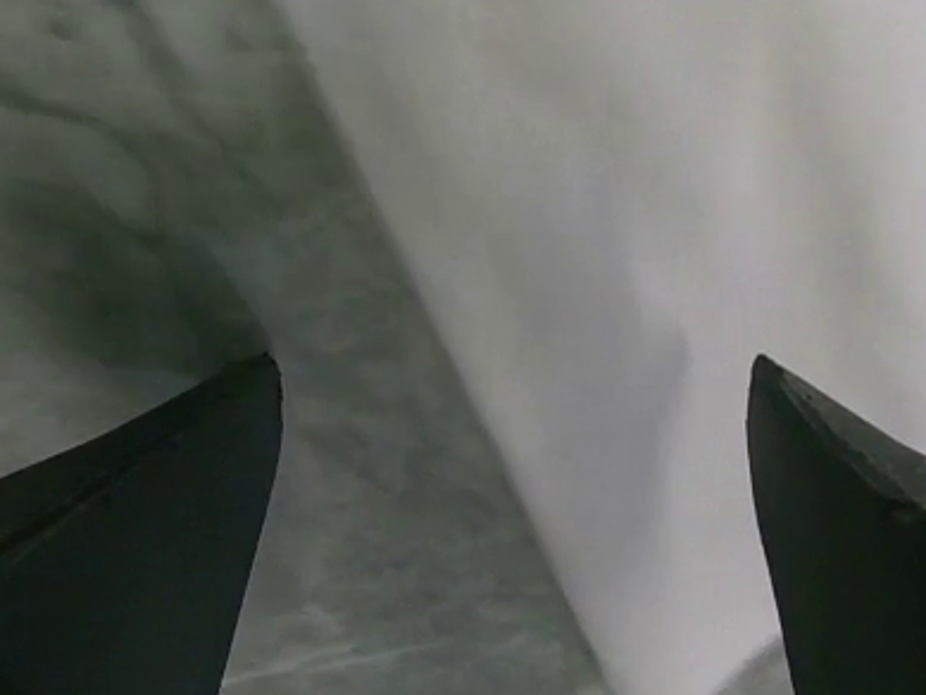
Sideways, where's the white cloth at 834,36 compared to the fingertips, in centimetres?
Close to 5.4 centimetres to the right.
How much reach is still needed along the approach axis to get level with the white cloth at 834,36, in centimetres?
Around 4.8 centimetres forward.
